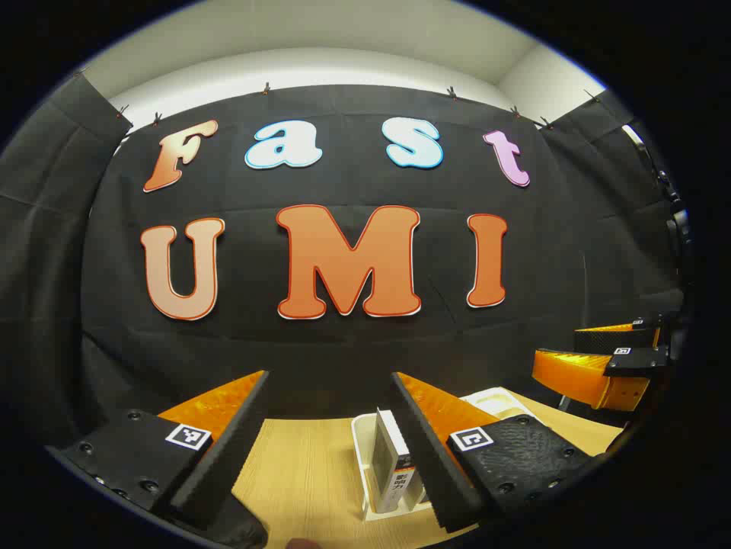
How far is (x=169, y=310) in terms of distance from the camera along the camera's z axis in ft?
1.86

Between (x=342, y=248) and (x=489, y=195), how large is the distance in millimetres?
542

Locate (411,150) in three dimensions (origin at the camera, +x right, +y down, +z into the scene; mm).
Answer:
(165, -453, 691)

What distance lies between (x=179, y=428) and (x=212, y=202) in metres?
0.74

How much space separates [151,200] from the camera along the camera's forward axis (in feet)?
1.86

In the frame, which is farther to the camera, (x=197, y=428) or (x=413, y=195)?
(x=413, y=195)

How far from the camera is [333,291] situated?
0.63m

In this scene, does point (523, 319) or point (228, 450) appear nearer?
point (228, 450)

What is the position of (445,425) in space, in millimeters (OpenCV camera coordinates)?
(37, 70, 80)

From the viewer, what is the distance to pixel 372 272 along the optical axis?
0.65m

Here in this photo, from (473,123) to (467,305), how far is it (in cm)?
79.4

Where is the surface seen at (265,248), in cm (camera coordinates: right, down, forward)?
(-27.0, -8.3, 61.7)

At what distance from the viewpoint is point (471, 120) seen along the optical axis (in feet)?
2.41

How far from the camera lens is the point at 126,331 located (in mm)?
531

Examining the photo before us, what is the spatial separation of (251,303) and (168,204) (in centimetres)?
48.8

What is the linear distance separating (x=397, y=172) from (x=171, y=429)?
77.1cm

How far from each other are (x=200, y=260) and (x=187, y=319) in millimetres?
214

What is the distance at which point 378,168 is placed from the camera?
0.67 metres

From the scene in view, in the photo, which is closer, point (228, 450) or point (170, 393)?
point (228, 450)

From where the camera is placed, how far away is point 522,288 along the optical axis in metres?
0.71

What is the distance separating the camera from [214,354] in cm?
59.7
